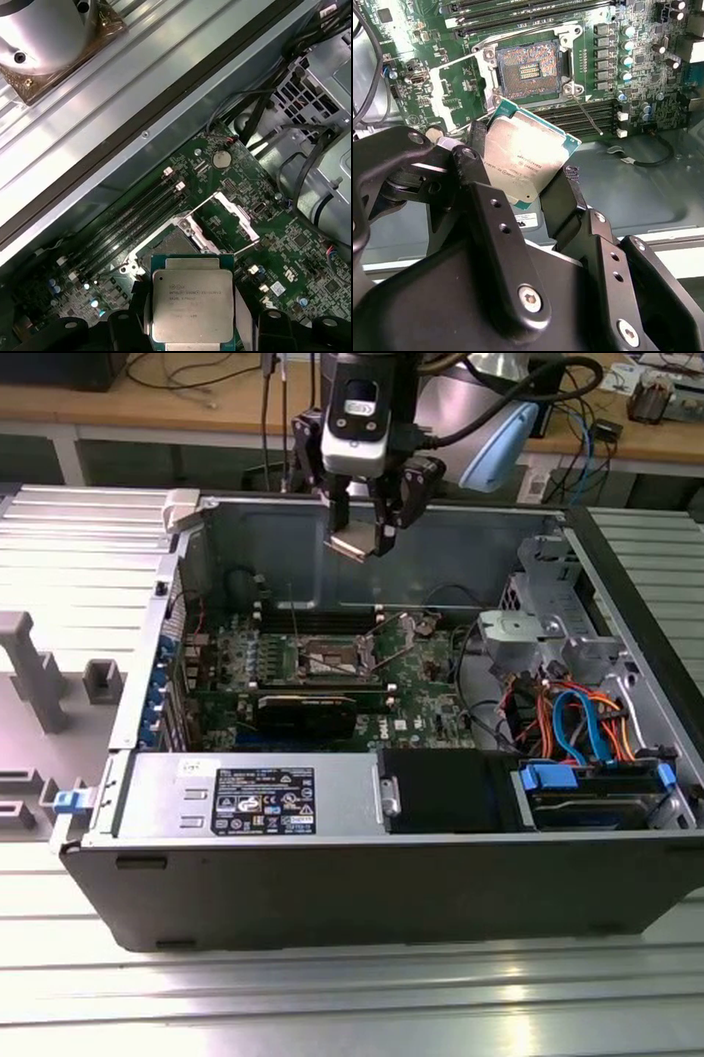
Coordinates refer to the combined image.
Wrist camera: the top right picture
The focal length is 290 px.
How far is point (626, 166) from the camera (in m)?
0.29
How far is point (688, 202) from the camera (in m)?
0.23
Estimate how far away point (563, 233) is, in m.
0.12
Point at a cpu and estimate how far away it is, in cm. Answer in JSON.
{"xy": [520, 155], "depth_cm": 14.5}
